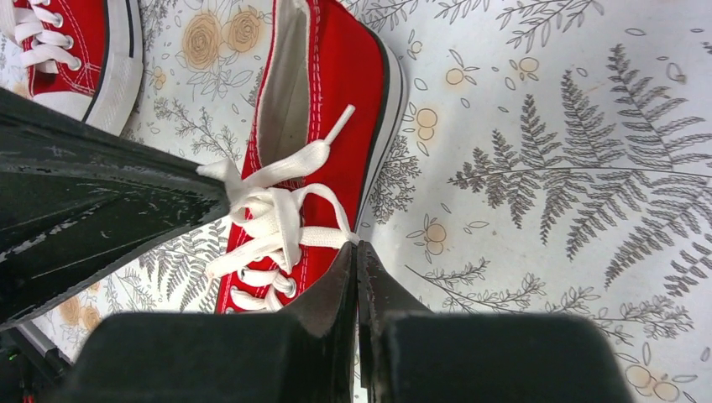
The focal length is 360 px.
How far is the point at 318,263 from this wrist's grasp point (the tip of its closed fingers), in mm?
28

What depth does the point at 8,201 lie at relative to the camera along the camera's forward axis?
0.336 ft

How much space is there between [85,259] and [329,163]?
0.095 metres

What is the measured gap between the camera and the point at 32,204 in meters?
0.106

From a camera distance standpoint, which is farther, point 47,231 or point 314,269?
point 314,269

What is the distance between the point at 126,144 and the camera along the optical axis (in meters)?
0.120

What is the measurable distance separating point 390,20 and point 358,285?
0.508ft

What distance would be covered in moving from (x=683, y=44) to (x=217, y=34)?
0.257 meters

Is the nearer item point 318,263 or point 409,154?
point 318,263

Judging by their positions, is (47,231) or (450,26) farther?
(450,26)

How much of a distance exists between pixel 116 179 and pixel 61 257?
0.115 feet

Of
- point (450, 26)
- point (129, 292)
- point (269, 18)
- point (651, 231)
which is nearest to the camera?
point (651, 231)

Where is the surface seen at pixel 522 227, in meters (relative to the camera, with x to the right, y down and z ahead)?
(0.077, 0.011, 0.172)

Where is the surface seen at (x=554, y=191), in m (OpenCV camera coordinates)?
(0.089, -0.006, 0.165)

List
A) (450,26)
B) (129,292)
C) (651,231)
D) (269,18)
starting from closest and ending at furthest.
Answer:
(651,231), (450,26), (269,18), (129,292)

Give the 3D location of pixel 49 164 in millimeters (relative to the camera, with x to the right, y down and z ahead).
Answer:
(-85, -11, 98)

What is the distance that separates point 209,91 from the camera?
0.258 m

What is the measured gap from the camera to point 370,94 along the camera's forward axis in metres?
0.162

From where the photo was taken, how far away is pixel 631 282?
6.05 inches

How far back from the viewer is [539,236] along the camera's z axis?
16.9 cm

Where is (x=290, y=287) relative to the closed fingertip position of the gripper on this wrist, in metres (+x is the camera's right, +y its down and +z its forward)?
(-0.033, 0.021, 0.026)

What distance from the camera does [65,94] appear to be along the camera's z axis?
266mm

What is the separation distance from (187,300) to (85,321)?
6.21 inches

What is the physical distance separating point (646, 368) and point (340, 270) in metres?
0.144

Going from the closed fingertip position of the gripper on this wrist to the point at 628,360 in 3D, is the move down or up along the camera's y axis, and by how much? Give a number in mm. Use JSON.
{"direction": "down", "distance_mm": 49}

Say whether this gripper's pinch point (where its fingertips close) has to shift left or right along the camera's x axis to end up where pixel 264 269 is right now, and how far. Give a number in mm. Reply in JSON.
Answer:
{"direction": "left", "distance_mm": 46}

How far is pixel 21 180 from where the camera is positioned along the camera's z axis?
0.330 ft
